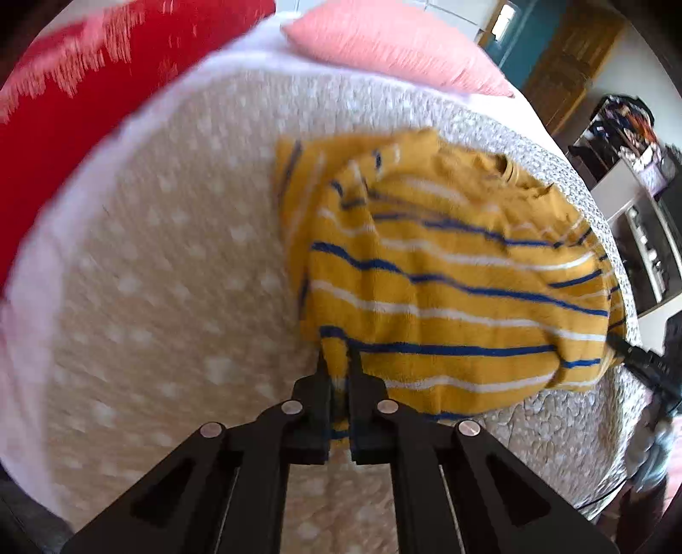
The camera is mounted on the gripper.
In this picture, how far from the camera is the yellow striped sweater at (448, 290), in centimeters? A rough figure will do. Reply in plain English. Seen from the camera, the yellow striped sweater at (448, 290) lies at a depth of 14 centimeters.
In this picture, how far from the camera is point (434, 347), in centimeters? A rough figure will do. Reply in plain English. Seen from the camera, point (434, 347) lies at a depth of 13 centimeters.
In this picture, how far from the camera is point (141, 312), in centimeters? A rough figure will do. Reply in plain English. Seen from the camera, point (141, 312) lies at a depth of 14 centimeters.
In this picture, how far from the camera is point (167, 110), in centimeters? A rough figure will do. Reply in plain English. Seen from the camera, point (167, 110) lies at a depth of 24 centimeters.
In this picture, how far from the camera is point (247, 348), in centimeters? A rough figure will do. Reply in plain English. Seen from the camera, point (247, 348) lies at a depth of 15 centimeters.
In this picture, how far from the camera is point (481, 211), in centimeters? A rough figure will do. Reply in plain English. Seen from the camera, point (481, 211) lies at a depth of 18 centimeters.
